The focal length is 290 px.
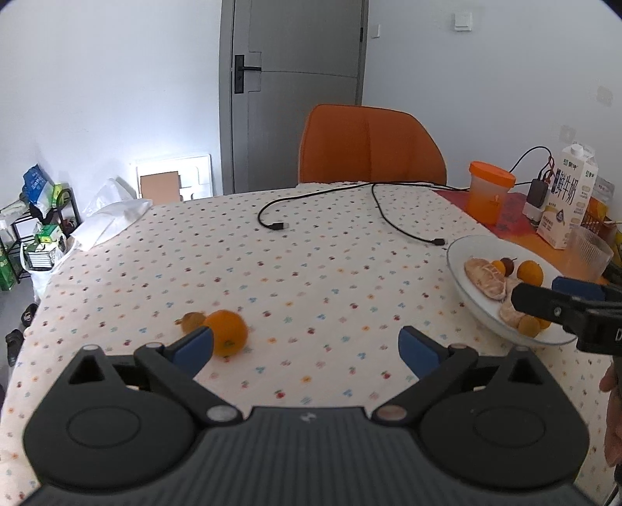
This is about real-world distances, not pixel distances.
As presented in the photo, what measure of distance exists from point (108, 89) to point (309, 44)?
1201 mm

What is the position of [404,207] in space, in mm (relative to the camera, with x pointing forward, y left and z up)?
(518, -180, 98)

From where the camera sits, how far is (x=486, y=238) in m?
0.36

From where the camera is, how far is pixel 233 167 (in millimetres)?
1649

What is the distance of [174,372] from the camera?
0.08 m

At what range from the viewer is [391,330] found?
270 mm

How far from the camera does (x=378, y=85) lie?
1.46 metres

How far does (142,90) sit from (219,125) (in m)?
0.53

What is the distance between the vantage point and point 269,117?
5.100 ft

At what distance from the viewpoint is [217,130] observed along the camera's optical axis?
151.2 centimetres

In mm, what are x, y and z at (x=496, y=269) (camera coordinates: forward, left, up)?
(315, -241, -12)

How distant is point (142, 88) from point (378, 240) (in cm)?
160.1

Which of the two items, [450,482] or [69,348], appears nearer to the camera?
[450,482]

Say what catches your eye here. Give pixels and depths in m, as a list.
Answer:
- orange chair [369, 146]: 0.808 m
- spotty tablecloth [311, 280]: 0.327 m
- grey door [296, 90]: 1.508 m

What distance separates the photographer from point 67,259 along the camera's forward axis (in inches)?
12.88

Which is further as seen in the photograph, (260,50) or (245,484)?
(260,50)

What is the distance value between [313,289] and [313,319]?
4.3cm

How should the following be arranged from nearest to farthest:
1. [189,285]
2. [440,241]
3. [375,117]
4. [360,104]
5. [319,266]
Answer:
[189,285]
[319,266]
[440,241]
[375,117]
[360,104]
